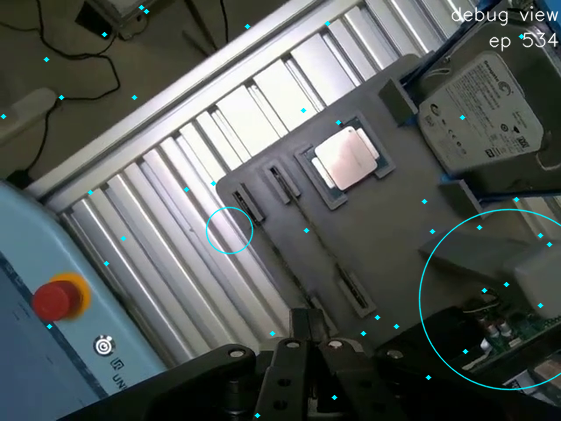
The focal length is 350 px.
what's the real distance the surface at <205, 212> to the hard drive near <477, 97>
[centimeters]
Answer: Approx. 22.3 cm.
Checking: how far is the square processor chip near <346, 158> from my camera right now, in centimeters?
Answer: Approx. 28.1 cm.
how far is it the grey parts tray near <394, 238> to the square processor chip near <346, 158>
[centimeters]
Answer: Approx. 8.0 cm.
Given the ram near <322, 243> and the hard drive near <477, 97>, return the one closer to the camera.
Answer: The hard drive.
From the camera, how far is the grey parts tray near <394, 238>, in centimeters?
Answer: Approx. 29.4 cm.
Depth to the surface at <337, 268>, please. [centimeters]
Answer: Approx. 29.6 cm.
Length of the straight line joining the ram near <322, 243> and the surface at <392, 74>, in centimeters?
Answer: Approx. 15.6 cm.
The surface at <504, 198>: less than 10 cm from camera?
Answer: No.
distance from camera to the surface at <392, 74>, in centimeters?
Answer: Approx. 29.2 cm.
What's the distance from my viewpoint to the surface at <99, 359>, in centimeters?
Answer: Approx. 27.3 cm.
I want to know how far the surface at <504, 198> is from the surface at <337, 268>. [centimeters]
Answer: Approx. 13.5 cm.
